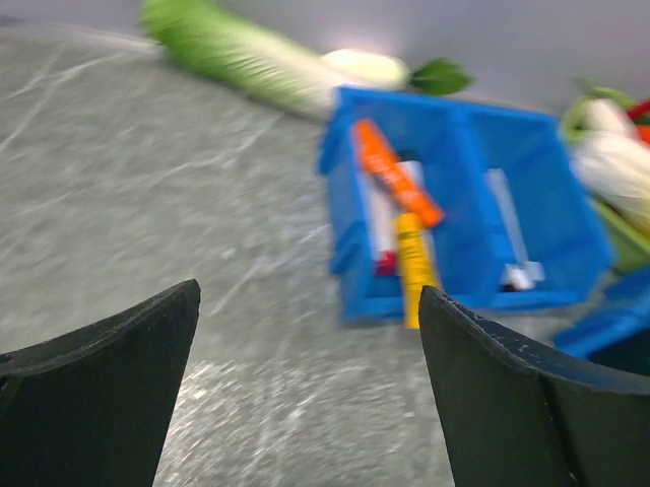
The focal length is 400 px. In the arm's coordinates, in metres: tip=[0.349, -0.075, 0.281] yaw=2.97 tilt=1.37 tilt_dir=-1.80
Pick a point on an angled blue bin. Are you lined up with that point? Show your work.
Angled blue bin: pixel (461, 139)
Going straight down, the gripper lands at: (236, 387)
Gap right in the picture ≈ 0.211 m
Gap up in the picture ≈ 0.265 m
Picture right, in the arm's axes = (cos(yaw), sin(yaw)) = (cos(2.97), sin(2.97)) = (-0.985, 0.171)
Picture up, in the arm's axes = (-sin(yaw), cos(yaw)) = (-0.171, -0.985)
Move = gap right * picture right + gap up * picture up = 0.211 * (-0.985, 0.171) + 0.265 * (-0.171, -0.985) = (-0.253, -0.225) m
Target = tip + move = (0.349, -0.075) + (-0.253, -0.225) = (0.096, -0.300) m
Distance to move = sqrt((-0.253)^2 + (-0.225)^2) = 0.339 m
Lined up (within 0.02 m)? 0.339 >= 0.02, so no
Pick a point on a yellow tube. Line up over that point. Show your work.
Yellow tube: pixel (416, 268)
Going straight down, the gripper lands at: (236, 387)
Gap right in the picture ≈ 0.166 m
Gap up in the picture ≈ 0.119 m
Picture right, in the arm's axes = (cos(yaw), sin(yaw)) = (cos(2.97), sin(2.97)) = (-0.985, 0.171)
Picture up, in the arm's axes = (-sin(yaw), cos(yaw)) = (-0.171, -0.985)
Move = gap right * picture right + gap up * picture up = 0.166 * (-0.985, 0.171) + 0.119 * (-0.171, -0.985) = (-0.184, -0.089) m
Target = tip + move = (0.349, -0.075) + (-0.184, -0.089) = (0.165, -0.164) m
Distance to move = sqrt((-0.184)^2 + (-0.089)^2) = 0.204 m
Lined up to begin with (within 0.02 m)? 0.204 >= 0.02, so no
